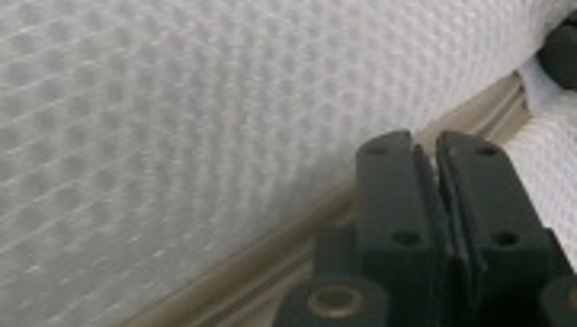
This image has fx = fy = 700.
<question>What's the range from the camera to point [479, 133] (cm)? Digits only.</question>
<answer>15.3</answer>
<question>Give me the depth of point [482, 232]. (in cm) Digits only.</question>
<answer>7.9</answer>
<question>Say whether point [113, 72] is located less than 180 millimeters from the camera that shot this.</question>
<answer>yes</answer>
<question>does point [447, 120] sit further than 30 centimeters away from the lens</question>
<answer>no</answer>
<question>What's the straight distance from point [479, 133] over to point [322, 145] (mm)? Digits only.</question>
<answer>60</answer>
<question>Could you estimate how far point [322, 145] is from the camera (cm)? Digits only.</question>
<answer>10.7</answer>
